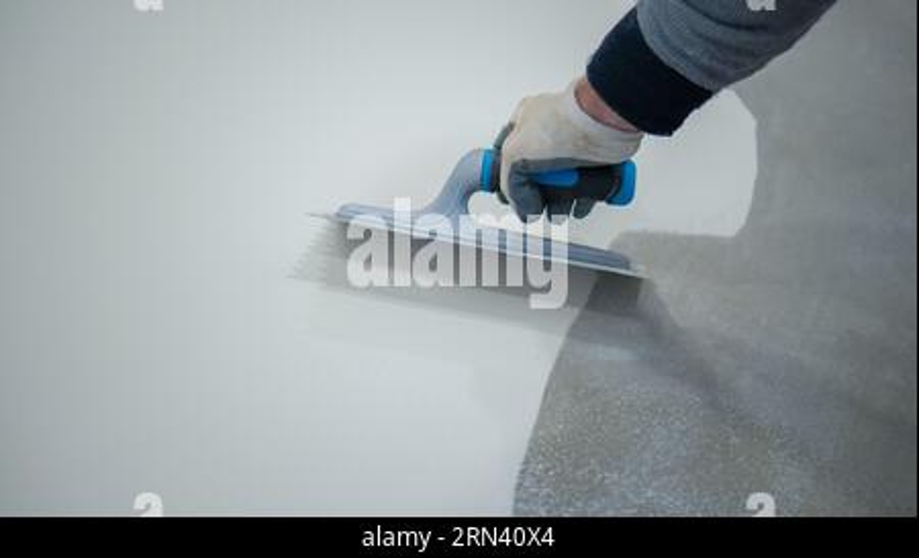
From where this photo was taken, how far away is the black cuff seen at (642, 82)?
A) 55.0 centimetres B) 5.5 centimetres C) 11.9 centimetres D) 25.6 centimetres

A

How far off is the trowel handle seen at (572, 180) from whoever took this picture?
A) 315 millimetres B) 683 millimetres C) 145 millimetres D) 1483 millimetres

B

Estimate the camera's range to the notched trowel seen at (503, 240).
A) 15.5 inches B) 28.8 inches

B

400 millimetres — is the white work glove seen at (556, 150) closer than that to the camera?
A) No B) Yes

A

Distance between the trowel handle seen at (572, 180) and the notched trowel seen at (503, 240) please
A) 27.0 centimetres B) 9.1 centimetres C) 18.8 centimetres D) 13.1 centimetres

B

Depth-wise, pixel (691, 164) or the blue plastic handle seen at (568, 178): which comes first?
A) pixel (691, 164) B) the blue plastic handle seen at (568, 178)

B

